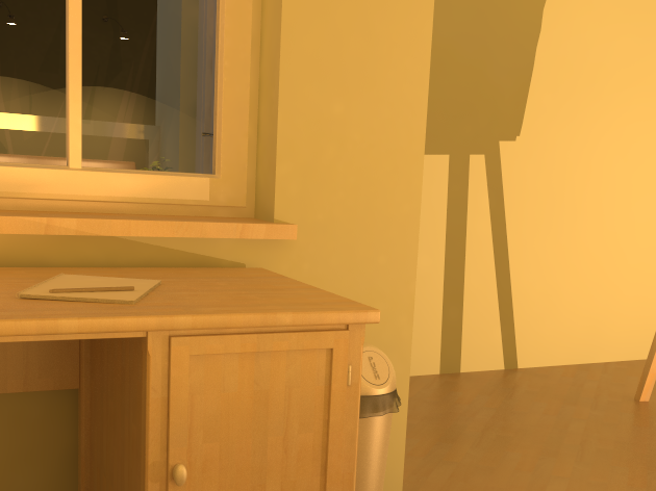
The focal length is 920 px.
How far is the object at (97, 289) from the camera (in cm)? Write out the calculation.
Edges: (49, 291), (134, 288)
Physical size ≈ 17.0 cm
Apparent size = √((134 - 49)² + (291 - 288)²) = 85 px
Depth = focal length × physical size / apparent size = 920 × 17.0 / 85 = 184.0 cm
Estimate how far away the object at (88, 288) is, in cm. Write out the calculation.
Edges: (19, 296), (159, 280)
Physical size ≈ 29.1 cm
Apparent size = √((159 - 19)² + (296 - 280)²) = 141 px
Depth = focal length × physical size / apparent size = 920 × 29.1 / 141 = 189.9 cm
